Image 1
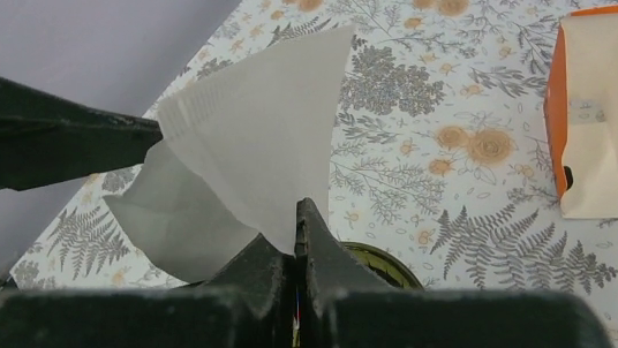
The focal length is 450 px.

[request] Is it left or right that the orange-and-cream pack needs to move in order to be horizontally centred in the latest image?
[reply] left
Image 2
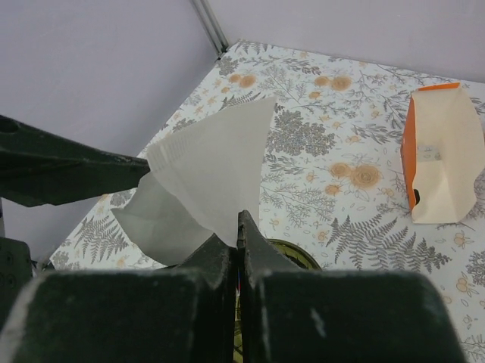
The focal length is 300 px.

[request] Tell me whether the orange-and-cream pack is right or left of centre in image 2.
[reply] right
